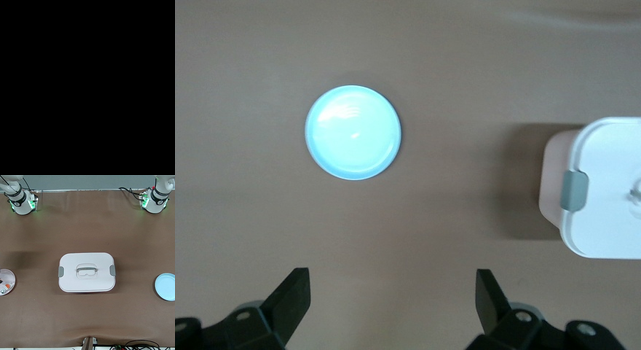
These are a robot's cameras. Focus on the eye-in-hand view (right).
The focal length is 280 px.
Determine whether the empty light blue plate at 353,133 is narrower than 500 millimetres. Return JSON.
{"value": true}
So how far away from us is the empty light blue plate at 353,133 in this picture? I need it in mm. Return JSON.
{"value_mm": 569}
